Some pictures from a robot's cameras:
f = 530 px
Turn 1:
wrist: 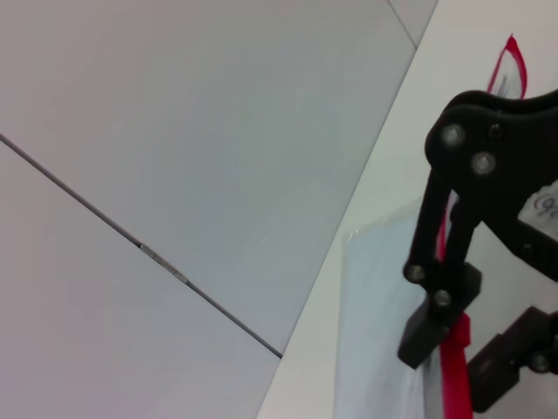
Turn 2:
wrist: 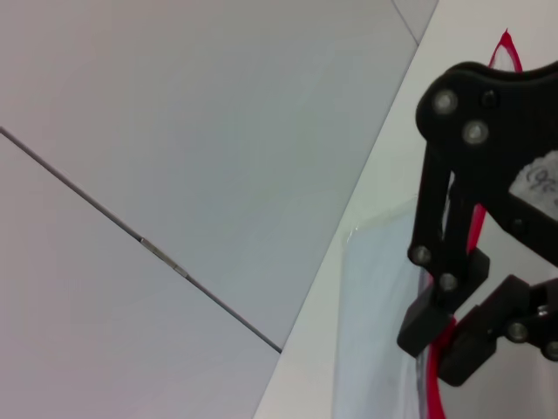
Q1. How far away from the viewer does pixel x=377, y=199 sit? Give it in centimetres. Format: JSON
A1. {"result_cm": 48.8}

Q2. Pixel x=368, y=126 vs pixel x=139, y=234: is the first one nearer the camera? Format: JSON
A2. {"result": false}

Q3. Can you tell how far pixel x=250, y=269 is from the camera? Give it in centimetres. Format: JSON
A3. {"result_cm": 42.6}

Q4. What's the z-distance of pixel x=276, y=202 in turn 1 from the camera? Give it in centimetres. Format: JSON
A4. {"result_cm": 44.8}

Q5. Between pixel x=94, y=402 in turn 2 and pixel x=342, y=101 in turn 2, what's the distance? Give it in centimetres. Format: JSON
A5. {"result_cm": 33.7}

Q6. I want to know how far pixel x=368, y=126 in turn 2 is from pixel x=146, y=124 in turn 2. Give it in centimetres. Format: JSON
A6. {"result_cm": 25.5}

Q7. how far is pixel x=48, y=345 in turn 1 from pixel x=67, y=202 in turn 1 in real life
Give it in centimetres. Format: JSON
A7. {"result_cm": 8.6}

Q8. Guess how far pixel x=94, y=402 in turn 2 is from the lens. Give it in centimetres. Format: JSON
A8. {"result_cm": 33.6}

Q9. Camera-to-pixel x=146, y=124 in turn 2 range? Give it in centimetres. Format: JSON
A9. {"result_cm": 36.7}

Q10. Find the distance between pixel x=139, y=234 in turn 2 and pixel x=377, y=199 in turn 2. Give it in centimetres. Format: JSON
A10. {"result_cm": 22.7}

